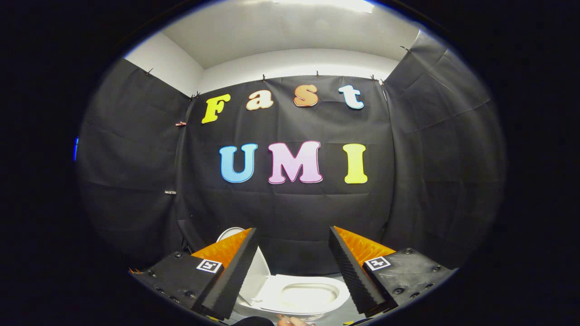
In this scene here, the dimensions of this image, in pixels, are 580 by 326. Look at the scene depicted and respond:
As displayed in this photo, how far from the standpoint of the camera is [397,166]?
0.92 metres

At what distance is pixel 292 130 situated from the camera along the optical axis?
104.6cm

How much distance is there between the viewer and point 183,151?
3.545 feet

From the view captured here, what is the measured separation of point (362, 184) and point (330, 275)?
0.89 metres

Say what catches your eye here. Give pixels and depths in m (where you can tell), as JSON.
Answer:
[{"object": "oval seat", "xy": [312, 285]}, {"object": "cloth run white walls", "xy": [299, 60], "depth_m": 1.342}]

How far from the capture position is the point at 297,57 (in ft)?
4.48

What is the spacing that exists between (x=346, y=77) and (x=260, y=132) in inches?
43.89

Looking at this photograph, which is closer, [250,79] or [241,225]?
[241,225]

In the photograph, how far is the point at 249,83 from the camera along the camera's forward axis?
1246 millimetres

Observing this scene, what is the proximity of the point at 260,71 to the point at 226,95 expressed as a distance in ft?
1.76

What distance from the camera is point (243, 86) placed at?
4.052 feet

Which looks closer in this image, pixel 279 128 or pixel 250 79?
pixel 279 128

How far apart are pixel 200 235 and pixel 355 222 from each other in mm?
1268

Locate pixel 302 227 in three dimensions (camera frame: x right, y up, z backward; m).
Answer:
(0.055, -0.451, -0.917)

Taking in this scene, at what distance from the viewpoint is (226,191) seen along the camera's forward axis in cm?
100.3

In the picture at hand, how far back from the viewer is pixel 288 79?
123.0 cm

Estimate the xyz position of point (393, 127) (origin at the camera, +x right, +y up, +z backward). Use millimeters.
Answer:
(823, 403, -1002)

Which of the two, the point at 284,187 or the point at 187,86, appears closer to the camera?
the point at 284,187
